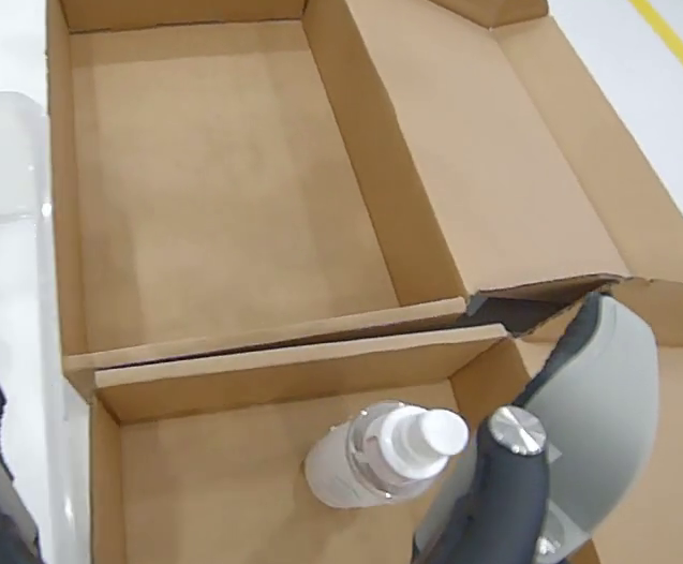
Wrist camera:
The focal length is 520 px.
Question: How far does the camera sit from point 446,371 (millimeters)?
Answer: The camera is 322 mm from point 446,371.

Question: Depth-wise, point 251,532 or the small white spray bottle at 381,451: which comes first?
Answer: That's the small white spray bottle at 381,451.

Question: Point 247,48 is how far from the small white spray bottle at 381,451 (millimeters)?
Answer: The distance is about 366 mm.

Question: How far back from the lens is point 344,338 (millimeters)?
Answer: 270 mm from the camera.

